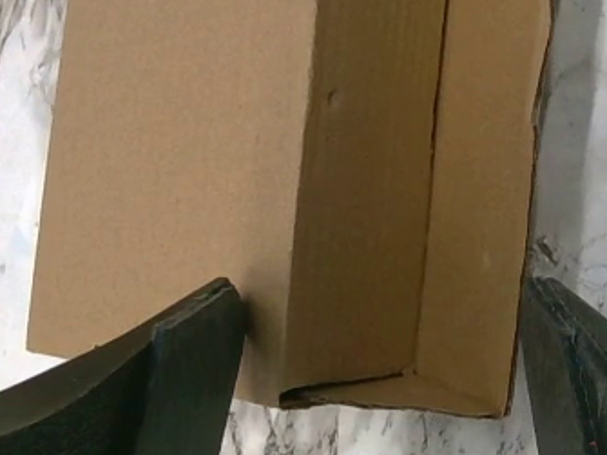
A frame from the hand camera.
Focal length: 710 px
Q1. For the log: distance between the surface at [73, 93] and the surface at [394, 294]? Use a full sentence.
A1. The Euclidean distance from the surface at [73, 93] to the surface at [394, 294] measures 101 mm.

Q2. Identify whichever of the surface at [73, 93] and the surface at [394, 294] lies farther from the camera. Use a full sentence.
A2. As for the surface at [73, 93] and the surface at [394, 294], the farther away is the surface at [73, 93].

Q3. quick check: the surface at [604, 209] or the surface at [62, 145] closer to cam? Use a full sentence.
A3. For the surface at [604, 209] versus the surface at [62, 145], closer to the camera is the surface at [604, 209].

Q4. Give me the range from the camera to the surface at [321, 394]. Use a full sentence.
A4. Looking through the camera, the surface at [321, 394] is about 154 mm away.

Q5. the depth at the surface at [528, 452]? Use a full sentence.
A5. The range from the camera to the surface at [528, 452] is 167 mm.

